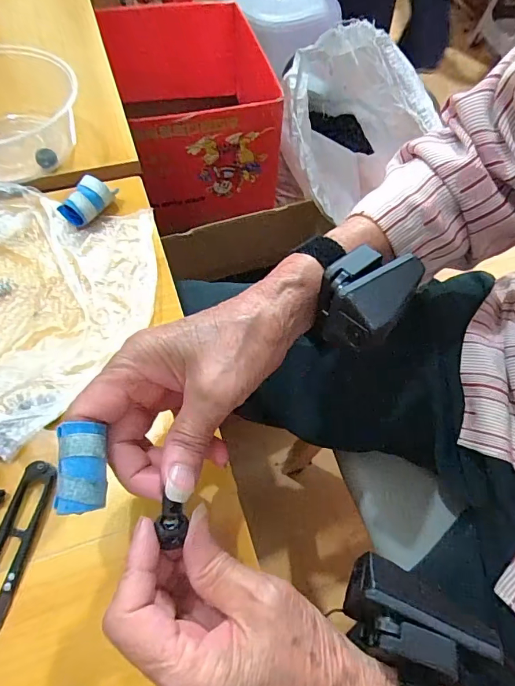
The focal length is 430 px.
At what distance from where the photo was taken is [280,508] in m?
0.729

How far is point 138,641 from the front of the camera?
17.0 cm

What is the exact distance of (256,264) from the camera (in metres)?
0.817

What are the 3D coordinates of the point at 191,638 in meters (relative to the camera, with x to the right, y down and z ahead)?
(-0.027, 0.121, 0.176)

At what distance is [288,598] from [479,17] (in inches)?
77.17

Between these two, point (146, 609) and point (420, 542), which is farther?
point (420, 542)

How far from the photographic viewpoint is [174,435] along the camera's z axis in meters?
0.212

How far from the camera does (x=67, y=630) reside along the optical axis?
22.8 cm

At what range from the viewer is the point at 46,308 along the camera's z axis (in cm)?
32.2

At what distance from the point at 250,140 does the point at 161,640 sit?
0.756 m

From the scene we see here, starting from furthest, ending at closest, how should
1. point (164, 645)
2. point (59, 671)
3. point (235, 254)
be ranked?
point (235, 254)
point (59, 671)
point (164, 645)

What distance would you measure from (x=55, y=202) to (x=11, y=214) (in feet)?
0.119

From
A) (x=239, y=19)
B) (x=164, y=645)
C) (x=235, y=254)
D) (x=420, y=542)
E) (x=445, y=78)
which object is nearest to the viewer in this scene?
(x=164, y=645)

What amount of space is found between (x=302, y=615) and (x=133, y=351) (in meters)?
0.140

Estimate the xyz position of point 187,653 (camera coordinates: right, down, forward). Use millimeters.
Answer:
(-28, 122, 170)

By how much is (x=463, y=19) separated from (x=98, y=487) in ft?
6.385

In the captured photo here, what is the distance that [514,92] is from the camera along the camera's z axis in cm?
23.6

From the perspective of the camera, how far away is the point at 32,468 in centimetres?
25.9

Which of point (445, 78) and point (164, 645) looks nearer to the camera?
point (164, 645)

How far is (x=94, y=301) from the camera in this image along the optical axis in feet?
1.066

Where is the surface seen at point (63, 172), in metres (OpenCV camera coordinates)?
(-0.177, -0.156, 0.395)

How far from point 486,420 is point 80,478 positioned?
0.880 feet

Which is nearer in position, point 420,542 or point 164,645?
point 164,645
